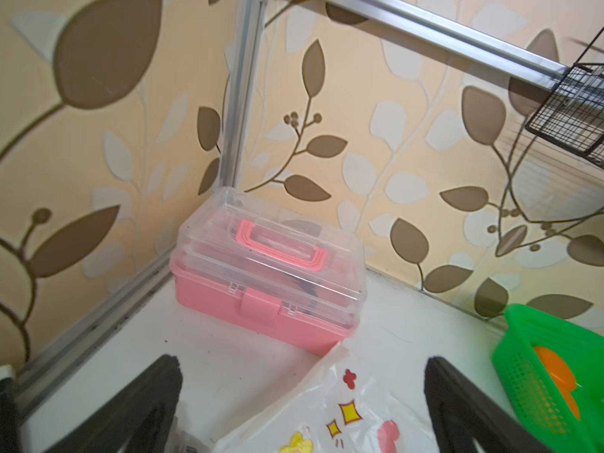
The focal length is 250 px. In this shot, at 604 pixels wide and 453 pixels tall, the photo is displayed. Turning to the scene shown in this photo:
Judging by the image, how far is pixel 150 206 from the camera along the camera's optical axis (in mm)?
374

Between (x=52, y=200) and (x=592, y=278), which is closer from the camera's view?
(x=52, y=200)

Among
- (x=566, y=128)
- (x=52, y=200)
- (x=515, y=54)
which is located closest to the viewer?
(x=52, y=200)

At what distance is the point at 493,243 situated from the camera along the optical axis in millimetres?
505

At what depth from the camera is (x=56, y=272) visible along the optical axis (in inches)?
10.85

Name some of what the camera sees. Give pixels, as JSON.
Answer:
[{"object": "clear lid", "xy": [267, 275]}, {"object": "plastic bag", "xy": [334, 415]}]

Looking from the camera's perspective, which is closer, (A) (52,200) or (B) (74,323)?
(A) (52,200)

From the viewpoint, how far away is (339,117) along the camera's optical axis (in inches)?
18.64

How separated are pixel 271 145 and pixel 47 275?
391 mm

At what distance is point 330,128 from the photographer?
1.594 feet

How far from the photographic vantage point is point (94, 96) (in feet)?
0.791

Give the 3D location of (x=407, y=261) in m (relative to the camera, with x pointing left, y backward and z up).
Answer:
(-0.239, -0.571, -0.074)

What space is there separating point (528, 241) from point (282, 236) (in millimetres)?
484

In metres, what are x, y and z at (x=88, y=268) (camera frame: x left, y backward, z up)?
(0.262, -0.313, -0.048)

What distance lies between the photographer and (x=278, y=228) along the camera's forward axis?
374 millimetres

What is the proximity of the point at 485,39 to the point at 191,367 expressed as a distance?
0.578 meters

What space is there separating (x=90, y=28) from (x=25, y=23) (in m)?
0.048

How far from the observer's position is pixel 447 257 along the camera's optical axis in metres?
0.542
